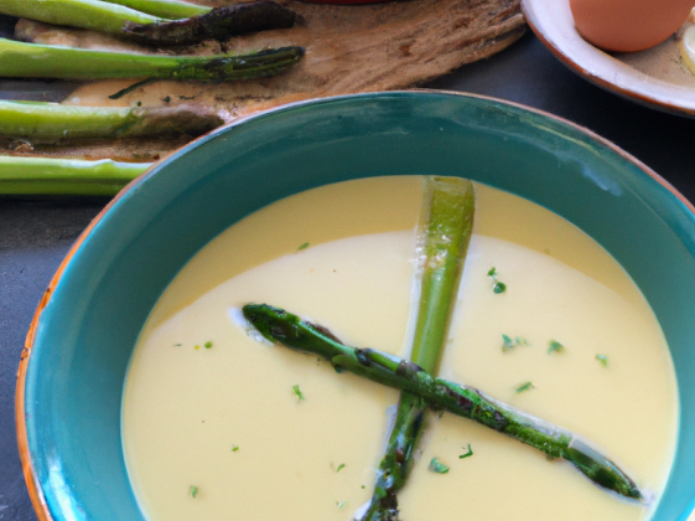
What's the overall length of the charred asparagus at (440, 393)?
0.130m.
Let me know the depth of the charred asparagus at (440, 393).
0.245m.
